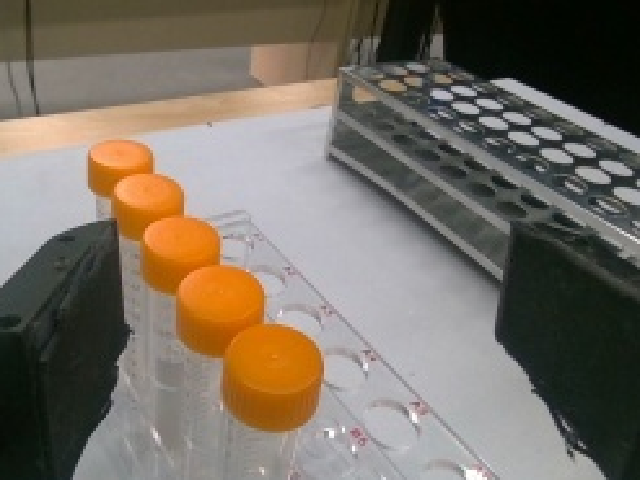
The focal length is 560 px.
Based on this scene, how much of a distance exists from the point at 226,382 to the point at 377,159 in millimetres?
325

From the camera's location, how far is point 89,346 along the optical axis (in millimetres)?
78

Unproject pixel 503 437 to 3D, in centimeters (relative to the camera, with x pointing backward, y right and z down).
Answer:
(-26.4, 8.2, 9.0)

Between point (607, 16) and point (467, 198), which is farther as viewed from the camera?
point (607, 16)

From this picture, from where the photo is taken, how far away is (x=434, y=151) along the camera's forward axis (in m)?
0.39

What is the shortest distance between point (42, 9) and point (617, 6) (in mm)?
1282

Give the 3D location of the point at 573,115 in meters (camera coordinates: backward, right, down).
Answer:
(-0.626, 0.263, -0.130)

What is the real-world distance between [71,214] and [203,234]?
232mm

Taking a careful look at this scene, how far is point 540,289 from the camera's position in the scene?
9.5 centimetres

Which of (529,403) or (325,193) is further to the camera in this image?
(325,193)

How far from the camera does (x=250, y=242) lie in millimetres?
232

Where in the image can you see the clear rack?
[379,444]

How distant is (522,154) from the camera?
1.107ft

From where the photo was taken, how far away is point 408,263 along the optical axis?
0.36 meters

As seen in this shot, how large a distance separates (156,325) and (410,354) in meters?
0.17

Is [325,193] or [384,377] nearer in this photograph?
[384,377]

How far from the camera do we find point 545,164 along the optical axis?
33.1 centimetres

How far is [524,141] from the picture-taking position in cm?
35.2
